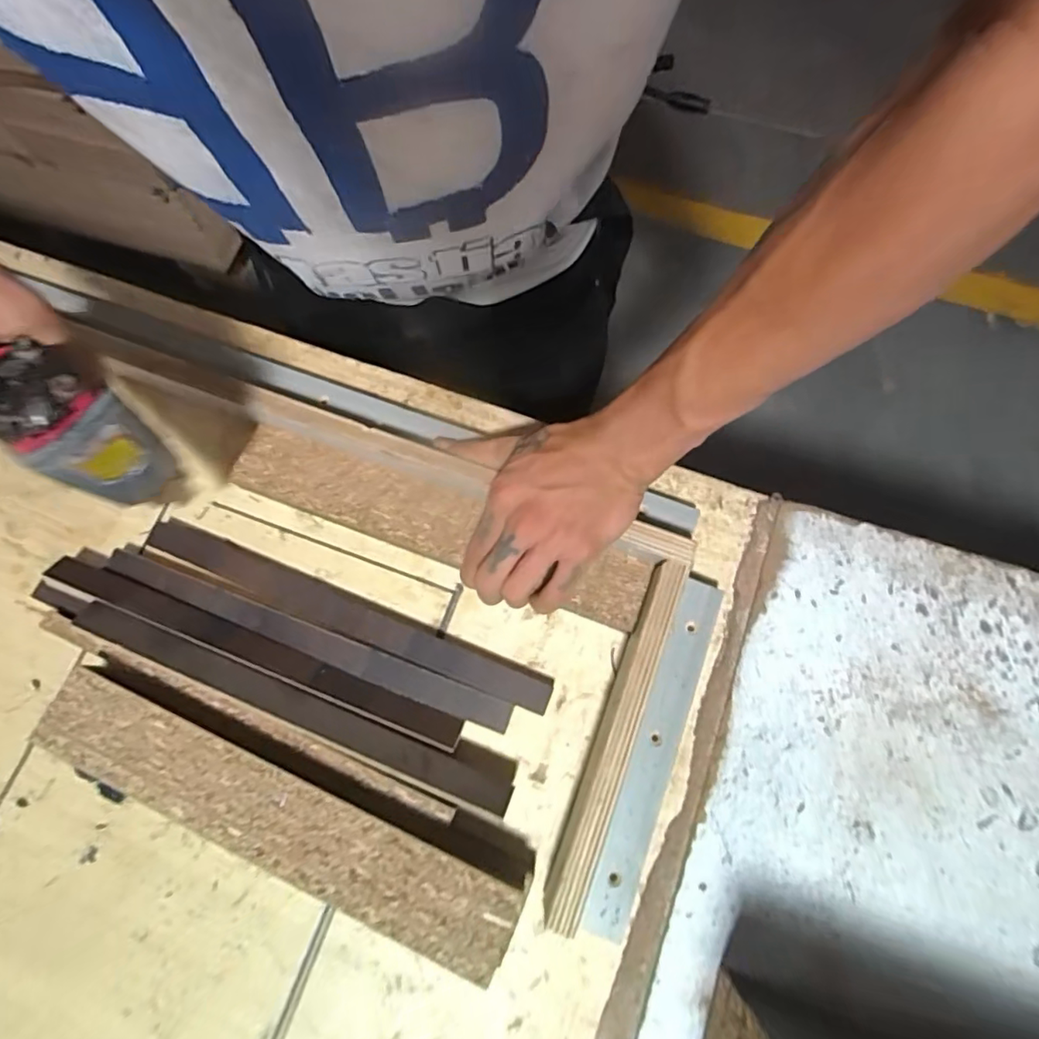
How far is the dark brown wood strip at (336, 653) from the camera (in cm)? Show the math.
Opposite edges: (109, 559), (508, 721)
Real span ≈ 30.0 cm
Apparent span = √((508 - 109)² + (721 - 559)²) = 431 px
Focal length ≈ 560 px
Distance = focal length · real span / apparent span = 560 · 30.0 / 431 = 39.0 cm
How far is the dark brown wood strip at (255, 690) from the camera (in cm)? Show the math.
Opposite edges: (39, 599), (511, 787)
Real span ≈ 33.8 cm
Apparent span = √((511 - 39)² + (787 - 599)²) = 508 px
Distance = focal length · real span / apparent span = 560 · 33.8 / 508 = 37.3 cm
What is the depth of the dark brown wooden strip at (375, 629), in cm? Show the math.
Opposite edges: (152, 533), (547, 701)
Real span ≈ 30.3 cm
Apparent span = √((547 - 152)² + (701 - 533)²) = 429 px
Distance = focal length · real span / apparent span = 560 · 30.3 / 429 = 39.6 cm
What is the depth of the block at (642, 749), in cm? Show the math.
Opposite edges: (676, 565), (567, 937)
Real span ≈ 24.2 cm
Apparent span = √((676 - 567)² + (937 - 565)²) = 388 px
Distance = focal length · real span / apparent span = 560 · 24.2 / 388 = 34.9 cm
